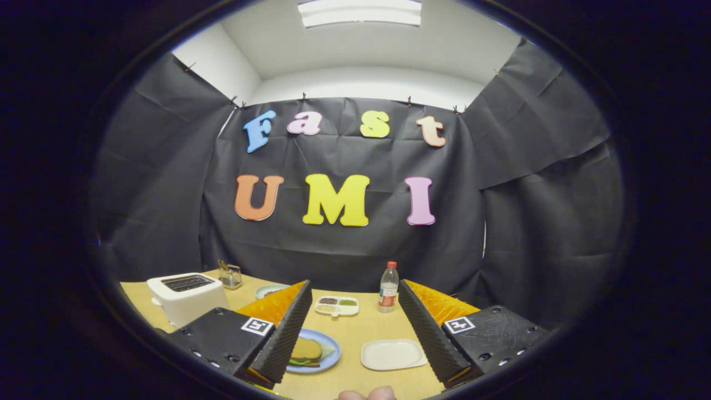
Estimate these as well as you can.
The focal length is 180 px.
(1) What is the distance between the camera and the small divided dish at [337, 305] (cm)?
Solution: around 54.7 cm
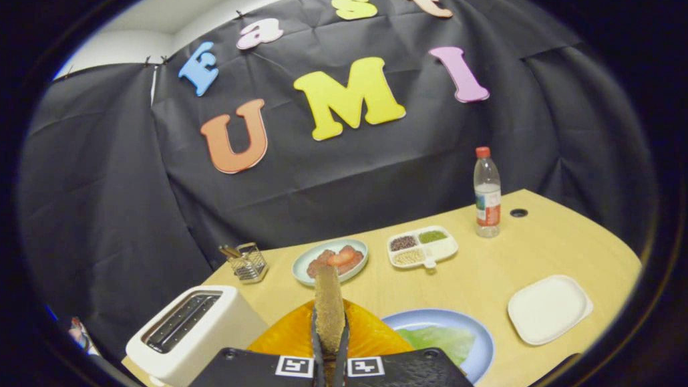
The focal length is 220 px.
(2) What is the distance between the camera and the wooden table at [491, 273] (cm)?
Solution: around 29.6 cm
